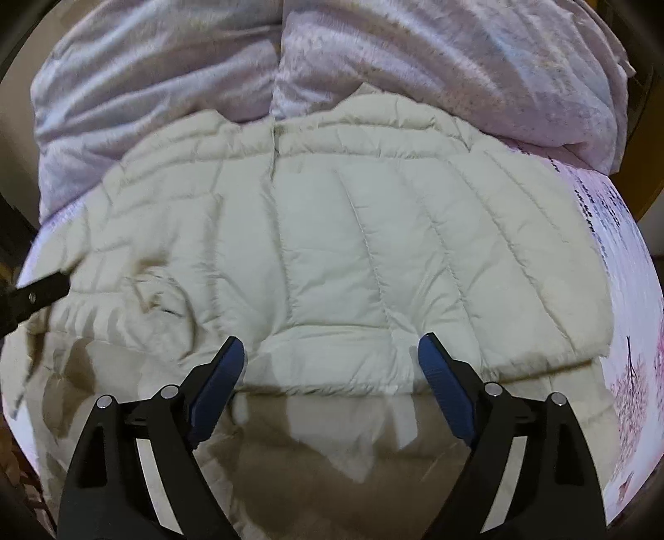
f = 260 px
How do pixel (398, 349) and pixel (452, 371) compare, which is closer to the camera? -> pixel (452, 371)
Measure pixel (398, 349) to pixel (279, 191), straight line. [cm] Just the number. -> 13
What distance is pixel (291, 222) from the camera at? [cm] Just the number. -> 16
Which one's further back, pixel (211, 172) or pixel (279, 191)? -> pixel (211, 172)
